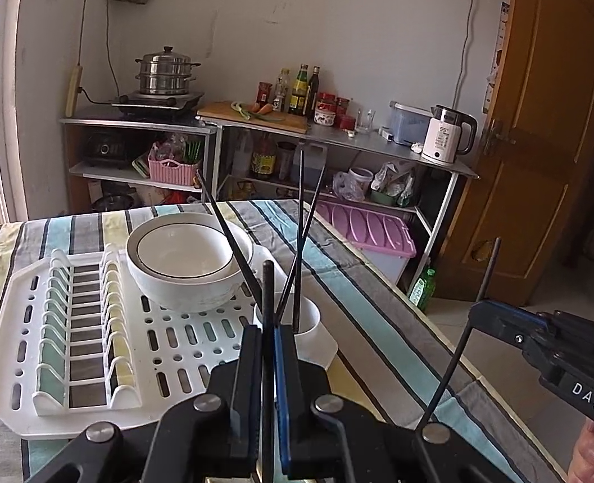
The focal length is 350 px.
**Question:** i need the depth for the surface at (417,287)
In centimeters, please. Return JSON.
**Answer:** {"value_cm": 160.3}

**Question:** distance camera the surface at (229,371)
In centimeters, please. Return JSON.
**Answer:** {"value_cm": 9.4}

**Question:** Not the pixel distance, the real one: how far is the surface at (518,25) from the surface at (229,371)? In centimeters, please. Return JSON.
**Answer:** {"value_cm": 171.6}

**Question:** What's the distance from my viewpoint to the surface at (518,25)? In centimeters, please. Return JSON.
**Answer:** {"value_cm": 106.3}

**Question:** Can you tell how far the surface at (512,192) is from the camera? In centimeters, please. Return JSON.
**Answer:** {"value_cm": 147.4}

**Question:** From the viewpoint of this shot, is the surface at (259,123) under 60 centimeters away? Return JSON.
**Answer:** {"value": false}

